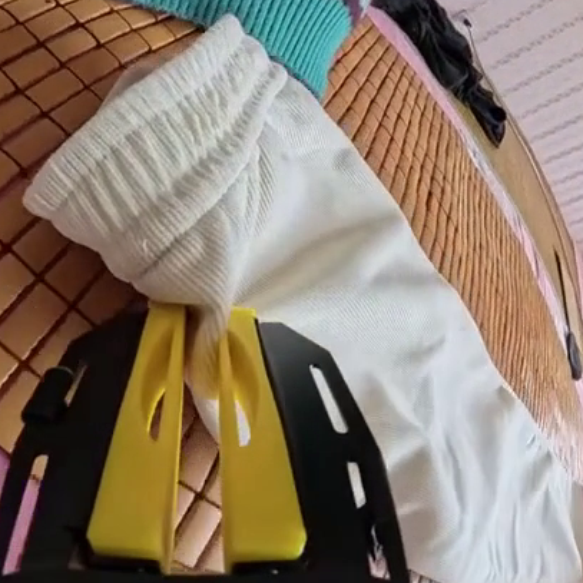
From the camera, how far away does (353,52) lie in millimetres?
572

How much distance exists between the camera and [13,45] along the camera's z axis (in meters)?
0.200

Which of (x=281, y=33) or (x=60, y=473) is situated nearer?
(x=60, y=473)

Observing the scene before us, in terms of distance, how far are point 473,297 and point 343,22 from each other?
43.3cm

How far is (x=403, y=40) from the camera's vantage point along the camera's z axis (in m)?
0.798

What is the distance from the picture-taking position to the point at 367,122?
507mm

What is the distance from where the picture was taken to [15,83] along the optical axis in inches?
7.84

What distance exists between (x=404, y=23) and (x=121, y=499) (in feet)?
3.426

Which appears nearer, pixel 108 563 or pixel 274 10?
pixel 108 563

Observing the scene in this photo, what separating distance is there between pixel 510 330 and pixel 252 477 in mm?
783

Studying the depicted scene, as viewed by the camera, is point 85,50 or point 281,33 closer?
point 85,50

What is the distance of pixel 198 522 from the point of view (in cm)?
21.2

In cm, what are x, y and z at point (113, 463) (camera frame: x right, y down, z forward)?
(-3.3, 3.3, 6.7)

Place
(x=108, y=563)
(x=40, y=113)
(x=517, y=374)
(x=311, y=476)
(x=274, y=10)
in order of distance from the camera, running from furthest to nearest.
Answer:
(x=517, y=374)
(x=274, y=10)
(x=40, y=113)
(x=311, y=476)
(x=108, y=563)

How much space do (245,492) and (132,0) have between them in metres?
0.370

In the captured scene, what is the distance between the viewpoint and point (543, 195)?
5.121ft

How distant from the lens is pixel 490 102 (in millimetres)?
1058

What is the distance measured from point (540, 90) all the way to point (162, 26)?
6.397ft

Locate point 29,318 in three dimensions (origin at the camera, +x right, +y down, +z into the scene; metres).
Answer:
(-0.135, 0.014, 0.179)

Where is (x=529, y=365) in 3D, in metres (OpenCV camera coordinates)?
(0.506, 0.150, 0.777)

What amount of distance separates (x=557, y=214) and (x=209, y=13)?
2025 millimetres

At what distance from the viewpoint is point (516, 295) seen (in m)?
0.804

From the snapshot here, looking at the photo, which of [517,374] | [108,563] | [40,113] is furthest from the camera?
[517,374]
